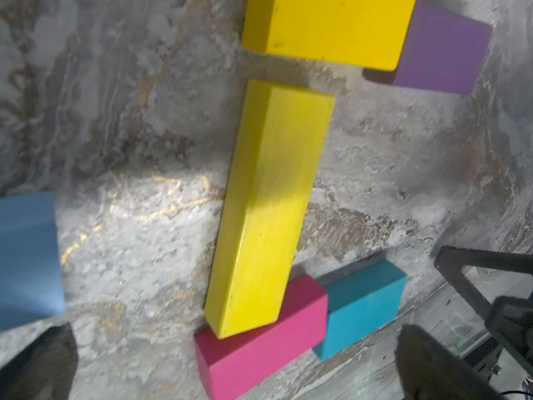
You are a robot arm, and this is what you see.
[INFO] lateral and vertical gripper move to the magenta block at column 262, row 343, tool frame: right 0.4 inches / down 1.6 inches
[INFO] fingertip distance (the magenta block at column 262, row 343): 2.0 inches
